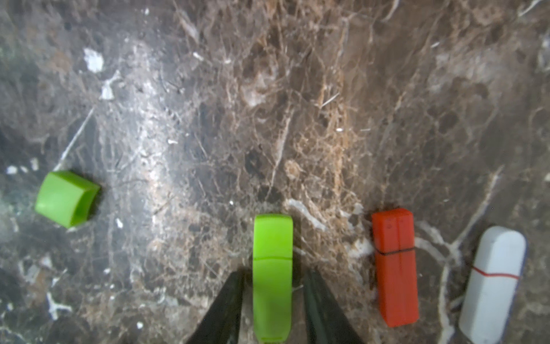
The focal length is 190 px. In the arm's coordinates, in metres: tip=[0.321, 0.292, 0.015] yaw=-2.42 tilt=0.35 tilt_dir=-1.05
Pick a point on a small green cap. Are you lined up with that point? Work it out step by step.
Small green cap: at (67, 192)
Where the gripper would land: (275, 280)
Offset right in the picture ~ -0.089 m
Offset up in the picture ~ 0.042 m
Picture right, in the arm's axes = (cos(yaw), sin(yaw)) = (cos(-2.42), sin(-2.42)) = (-0.751, -0.661)
Picture up, in the arm's axes = (-sin(yaw), cos(yaw)) = (0.661, -0.751)
Move = offset right * picture right + offset up * picture up = -0.089 * (-0.751, -0.661) + 0.042 * (0.661, -0.751) = (0.095, 0.027) m
Target = tip + move = (0.321, 0.292) + (0.095, 0.027) = (0.416, 0.319) m
Length of the move = sqrt(0.095**2 + 0.027**2) = 0.099 m
Lined up (within 0.02 m)? 0.099 >= 0.02, so no
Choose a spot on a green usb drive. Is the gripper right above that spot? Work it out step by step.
Green usb drive: at (272, 254)
Where the gripper would land: (275, 280)
Offset right in the picture ~ -0.002 m
Offset up in the picture ~ 0.015 m
Picture right, in the arm's axes = (cos(yaw), sin(yaw)) = (cos(-2.42), sin(-2.42)) = (-0.751, -0.661)
Picture up, in the arm's axes = (-sin(yaw), cos(yaw)) = (0.661, -0.751)
Move = offset right * picture right + offset up * picture up = -0.002 * (-0.751, -0.661) + 0.015 * (0.661, -0.751) = (0.011, -0.010) m
Target = tip + move = (0.321, 0.292) + (0.011, -0.010) = (0.332, 0.282) m
Length of the move = sqrt(0.011**2 + (-0.010)**2) = 0.015 m
Lined up (within 0.02 m)? 0.015 < 0.02, so yes
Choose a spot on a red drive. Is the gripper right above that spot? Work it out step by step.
Red drive: at (392, 224)
Where the gripper would land: (275, 280)
Offset right in the picture ~ 0.054 m
Offset up in the picture ~ 0.028 m
Picture right, in the arm's axes = (cos(yaw), sin(yaw)) = (cos(-2.42), sin(-2.42)) = (-0.751, -0.661)
Picture up, in the arm's axes = (-sin(yaw), cos(yaw)) = (0.661, -0.751)
Move = offset right * picture right + offset up * picture up = 0.054 * (-0.751, -0.661) + 0.028 * (0.661, -0.751) = (-0.022, -0.057) m
Target = tip + move = (0.321, 0.292) + (-0.022, -0.057) = (0.299, 0.235) m
Length of the move = sqrt((-0.022)**2 + (-0.057)**2) = 0.061 m
Lined up (within 0.02 m)? 0.061 >= 0.02, so no
